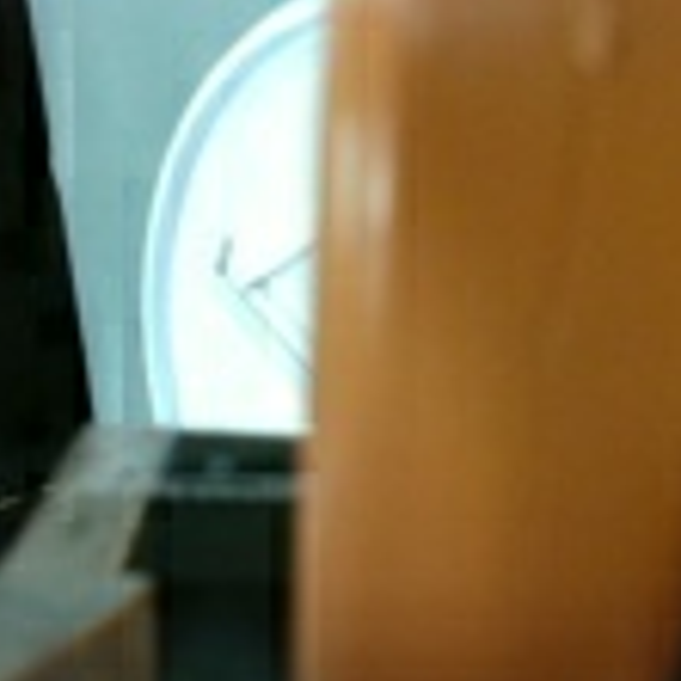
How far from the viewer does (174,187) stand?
0.329m

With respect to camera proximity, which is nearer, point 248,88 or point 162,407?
point 248,88

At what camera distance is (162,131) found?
0.483 m

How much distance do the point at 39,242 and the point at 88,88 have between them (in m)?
0.165

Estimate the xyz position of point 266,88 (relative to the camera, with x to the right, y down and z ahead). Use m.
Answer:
(-0.022, -0.076, 0.285)

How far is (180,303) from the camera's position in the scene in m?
0.346

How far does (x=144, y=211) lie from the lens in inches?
20.17

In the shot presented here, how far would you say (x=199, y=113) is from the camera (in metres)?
0.303

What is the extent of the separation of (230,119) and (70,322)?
429 millimetres

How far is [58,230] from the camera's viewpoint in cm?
66.7

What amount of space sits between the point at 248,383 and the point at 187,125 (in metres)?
0.089

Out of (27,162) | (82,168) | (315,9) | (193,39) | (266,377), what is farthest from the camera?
(27,162)

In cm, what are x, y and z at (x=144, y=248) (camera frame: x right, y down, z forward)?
(-10.8, -5.1, 52.2)

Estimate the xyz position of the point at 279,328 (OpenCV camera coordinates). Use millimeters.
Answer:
(-20, -4, 307)

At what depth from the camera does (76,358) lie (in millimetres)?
707

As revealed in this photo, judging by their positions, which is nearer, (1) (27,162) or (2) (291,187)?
(2) (291,187)

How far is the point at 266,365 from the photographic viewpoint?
316 mm

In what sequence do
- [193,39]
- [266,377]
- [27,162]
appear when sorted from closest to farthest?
[266,377] → [193,39] → [27,162]

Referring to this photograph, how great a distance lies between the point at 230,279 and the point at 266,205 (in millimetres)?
34

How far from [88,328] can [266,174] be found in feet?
1.070

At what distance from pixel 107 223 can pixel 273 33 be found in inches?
11.86

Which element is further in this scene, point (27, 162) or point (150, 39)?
point (27, 162)

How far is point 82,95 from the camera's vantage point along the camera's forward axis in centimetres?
53.4
